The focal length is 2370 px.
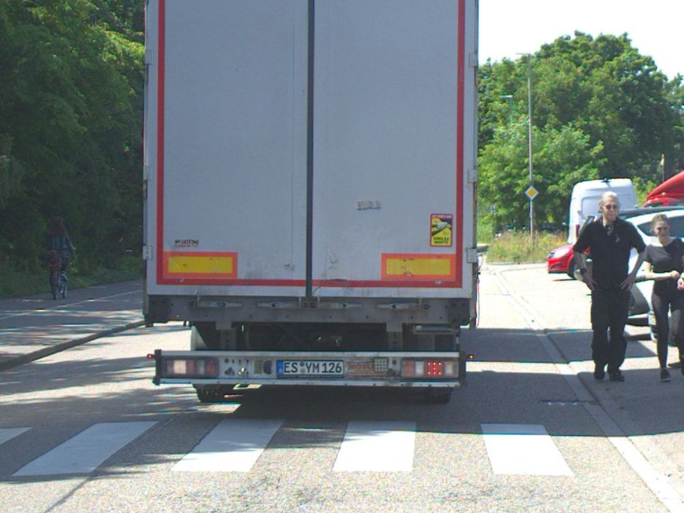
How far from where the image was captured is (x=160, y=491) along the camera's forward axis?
13.6 meters

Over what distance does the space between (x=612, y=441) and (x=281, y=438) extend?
7.85ft

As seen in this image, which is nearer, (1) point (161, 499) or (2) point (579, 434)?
(1) point (161, 499)

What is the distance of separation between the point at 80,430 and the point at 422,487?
197 inches

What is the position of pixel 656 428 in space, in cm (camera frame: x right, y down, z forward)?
(243, 131, 1825)

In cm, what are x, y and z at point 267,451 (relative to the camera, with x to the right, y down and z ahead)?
(-50, 131, 1607)

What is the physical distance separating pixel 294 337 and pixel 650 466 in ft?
20.4

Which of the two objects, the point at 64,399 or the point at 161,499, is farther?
the point at 64,399

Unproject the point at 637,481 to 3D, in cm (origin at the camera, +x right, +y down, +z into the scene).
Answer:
(180, 136, 1438)

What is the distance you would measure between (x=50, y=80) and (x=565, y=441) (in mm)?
41532

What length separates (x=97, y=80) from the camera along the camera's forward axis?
61.2 metres

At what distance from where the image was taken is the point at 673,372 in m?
23.7

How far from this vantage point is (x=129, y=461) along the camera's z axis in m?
15.5

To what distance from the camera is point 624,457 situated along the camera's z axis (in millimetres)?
16028

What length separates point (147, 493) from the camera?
13.6 m

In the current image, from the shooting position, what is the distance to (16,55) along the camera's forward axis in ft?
164

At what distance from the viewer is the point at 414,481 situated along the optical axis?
1423 cm

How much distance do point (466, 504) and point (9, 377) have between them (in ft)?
44.8

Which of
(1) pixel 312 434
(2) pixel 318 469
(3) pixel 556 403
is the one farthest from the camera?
(3) pixel 556 403

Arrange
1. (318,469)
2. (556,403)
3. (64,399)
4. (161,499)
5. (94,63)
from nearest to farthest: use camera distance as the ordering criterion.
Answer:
1. (161,499)
2. (318,469)
3. (556,403)
4. (64,399)
5. (94,63)

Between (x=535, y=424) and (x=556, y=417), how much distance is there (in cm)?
81

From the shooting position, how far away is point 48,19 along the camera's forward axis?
181ft

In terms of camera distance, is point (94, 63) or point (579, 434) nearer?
point (579, 434)
